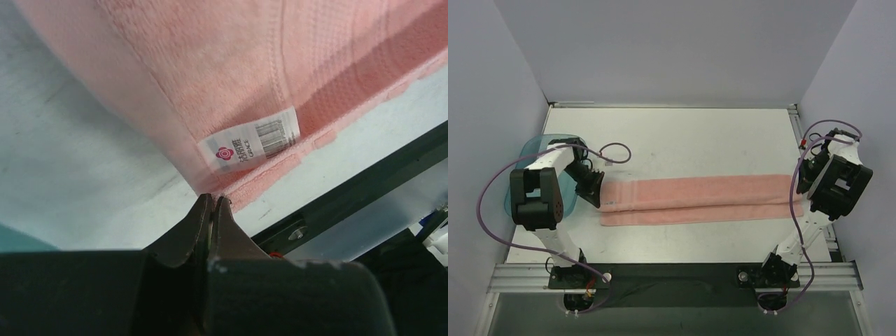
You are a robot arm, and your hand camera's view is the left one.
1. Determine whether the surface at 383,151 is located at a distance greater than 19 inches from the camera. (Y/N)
N
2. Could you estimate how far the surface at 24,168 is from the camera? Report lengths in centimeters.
13.3
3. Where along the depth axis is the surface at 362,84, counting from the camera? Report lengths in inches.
6.5
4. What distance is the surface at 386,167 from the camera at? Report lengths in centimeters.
34.3
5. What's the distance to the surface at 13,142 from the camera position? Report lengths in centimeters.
12.2
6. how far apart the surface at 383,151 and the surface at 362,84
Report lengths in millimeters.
169
